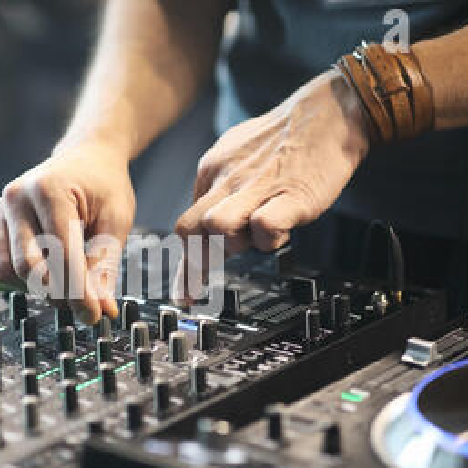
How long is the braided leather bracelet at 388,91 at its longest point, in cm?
7 centimetres.

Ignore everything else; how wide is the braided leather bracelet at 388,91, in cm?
4 centimetres.

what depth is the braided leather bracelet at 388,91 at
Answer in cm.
113 centimetres.

